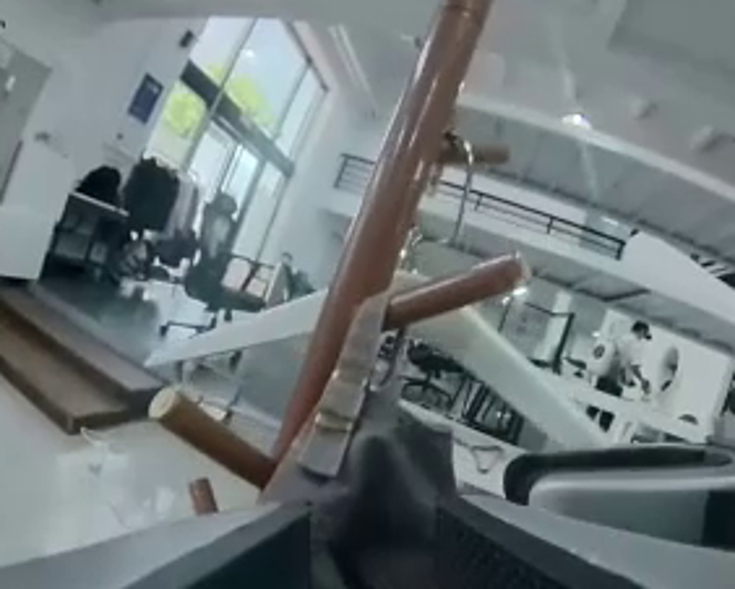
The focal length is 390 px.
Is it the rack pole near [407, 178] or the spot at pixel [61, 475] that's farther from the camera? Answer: The spot at pixel [61, 475].
